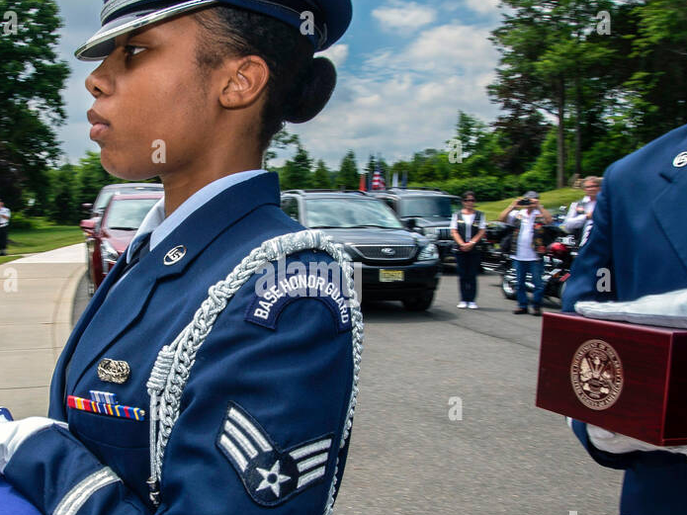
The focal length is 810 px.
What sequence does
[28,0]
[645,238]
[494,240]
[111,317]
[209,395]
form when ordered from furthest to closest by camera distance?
1. [28,0]
2. [494,240]
3. [645,238]
4. [111,317]
5. [209,395]

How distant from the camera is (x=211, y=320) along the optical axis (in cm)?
110

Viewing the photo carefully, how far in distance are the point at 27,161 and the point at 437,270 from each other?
176 feet

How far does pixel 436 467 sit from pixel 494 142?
5779cm

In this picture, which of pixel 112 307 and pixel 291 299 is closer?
pixel 291 299

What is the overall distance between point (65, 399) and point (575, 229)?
12.6 m

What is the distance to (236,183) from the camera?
1.31 metres

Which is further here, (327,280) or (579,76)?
(579,76)

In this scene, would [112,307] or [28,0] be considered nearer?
[112,307]

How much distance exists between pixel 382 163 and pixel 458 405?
74.2 m

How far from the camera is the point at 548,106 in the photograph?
52415 mm

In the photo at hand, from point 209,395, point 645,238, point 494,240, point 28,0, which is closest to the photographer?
point 209,395

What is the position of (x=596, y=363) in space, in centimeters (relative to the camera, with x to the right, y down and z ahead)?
(45, 19, 145)

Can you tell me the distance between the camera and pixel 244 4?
4.19ft

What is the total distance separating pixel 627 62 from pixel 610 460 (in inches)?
1849

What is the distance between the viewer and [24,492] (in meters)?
1.06

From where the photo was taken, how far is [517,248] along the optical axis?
43.0 feet

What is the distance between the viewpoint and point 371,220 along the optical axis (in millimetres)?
13739

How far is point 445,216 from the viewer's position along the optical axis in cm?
1963

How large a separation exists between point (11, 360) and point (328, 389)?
7.80m

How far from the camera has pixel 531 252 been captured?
12844mm

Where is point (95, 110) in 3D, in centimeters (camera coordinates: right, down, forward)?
(-40, -23, 129)

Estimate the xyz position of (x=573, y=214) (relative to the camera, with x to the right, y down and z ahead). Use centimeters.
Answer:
(368, -66, 1322)
